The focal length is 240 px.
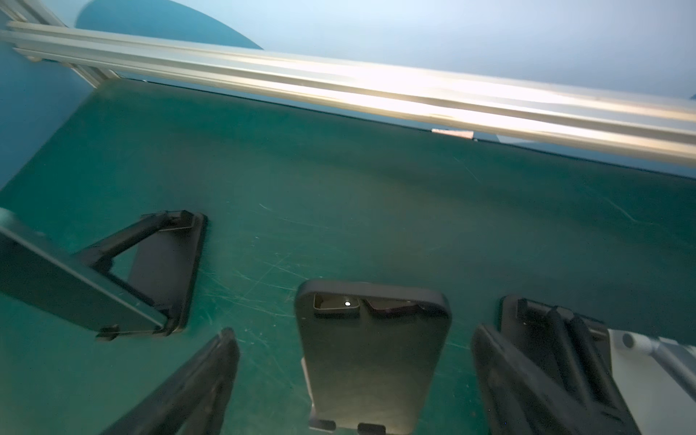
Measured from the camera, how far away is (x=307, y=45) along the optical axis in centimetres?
27.7

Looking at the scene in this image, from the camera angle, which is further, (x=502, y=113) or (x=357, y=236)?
(x=357, y=236)

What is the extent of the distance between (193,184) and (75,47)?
23.2cm

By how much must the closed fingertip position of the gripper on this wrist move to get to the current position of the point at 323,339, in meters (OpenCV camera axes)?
(-0.012, 0.012, 0.023)

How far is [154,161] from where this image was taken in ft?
1.078

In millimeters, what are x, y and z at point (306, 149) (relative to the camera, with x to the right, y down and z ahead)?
(-54, -59, 306)

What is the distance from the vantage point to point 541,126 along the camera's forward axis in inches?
7.77

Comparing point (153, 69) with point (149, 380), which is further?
point (153, 69)

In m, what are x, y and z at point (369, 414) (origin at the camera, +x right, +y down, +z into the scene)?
(0.012, 0.130, 0.158)

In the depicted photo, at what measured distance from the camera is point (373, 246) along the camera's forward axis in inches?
9.65

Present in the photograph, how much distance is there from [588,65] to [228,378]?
1.006ft

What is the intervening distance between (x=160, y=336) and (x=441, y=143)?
0.345 metres

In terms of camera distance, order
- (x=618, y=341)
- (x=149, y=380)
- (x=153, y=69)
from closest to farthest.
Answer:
(x=618, y=341) → (x=149, y=380) → (x=153, y=69)

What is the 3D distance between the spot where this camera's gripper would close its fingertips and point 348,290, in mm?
18

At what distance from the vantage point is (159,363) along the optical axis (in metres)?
0.224

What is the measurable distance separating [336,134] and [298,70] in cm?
8.8

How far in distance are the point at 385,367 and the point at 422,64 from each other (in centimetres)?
24.7

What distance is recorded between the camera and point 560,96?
0.613 feet

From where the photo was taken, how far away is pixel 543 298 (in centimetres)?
20.9

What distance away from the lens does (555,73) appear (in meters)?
0.209

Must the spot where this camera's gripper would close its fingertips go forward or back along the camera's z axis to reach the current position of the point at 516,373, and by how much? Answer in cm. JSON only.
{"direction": "back", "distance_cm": 2.3}

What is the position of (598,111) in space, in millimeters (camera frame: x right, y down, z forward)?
(183, -61, 180)

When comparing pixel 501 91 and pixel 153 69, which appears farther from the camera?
pixel 153 69

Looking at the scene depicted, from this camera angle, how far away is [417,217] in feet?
0.828

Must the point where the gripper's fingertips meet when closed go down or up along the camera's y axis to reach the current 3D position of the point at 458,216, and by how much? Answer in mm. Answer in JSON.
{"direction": "up", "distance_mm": 35}

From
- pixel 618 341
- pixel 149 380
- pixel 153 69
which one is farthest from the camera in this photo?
pixel 153 69

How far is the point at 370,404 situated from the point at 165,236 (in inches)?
10.16
